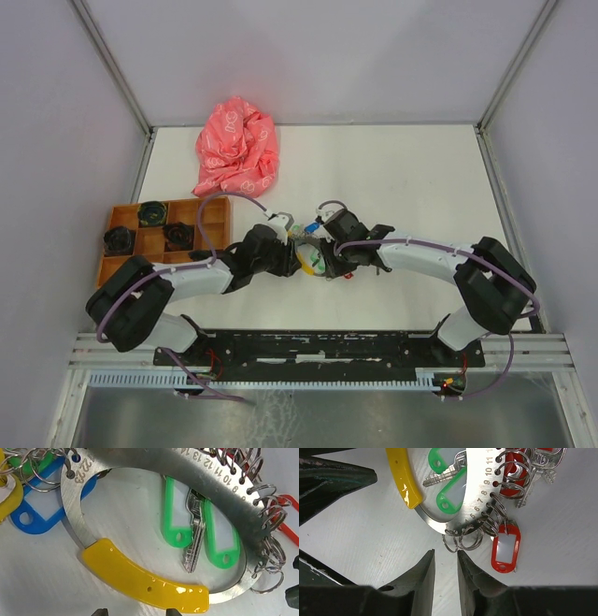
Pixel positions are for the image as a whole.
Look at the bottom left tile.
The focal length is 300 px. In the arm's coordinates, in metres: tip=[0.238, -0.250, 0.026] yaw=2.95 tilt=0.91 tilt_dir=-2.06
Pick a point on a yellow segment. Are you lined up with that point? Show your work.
Yellow segment: pixel (143, 577)
Going straight down, the gripper lands at: (124, 610)
Offset right in the image ≈ 0.010 m
Offset up in the image ≈ 0.018 m
Image right, in the arm's axes = (cos(yaw), sin(yaw)) = (cos(2.95), sin(2.95)) = (-0.982, 0.190)
Image up, in the arm's axes = (-sin(yaw), cos(yaw)) = (-0.190, -0.982)
Move = offset right × image right + offset up × image up = 0.010 × (-0.982, 0.190) + 0.018 × (-0.190, -0.982) = (-0.013, -0.016) m
Target = tip + move = (0.238, -0.250) + (-0.013, -0.016) = (0.225, -0.266) m
Distance to move = √((-0.013)² + (-0.016)²) = 0.021 m
Lined up (within 0.02 m)? 0.021 ≥ 0.02, so no
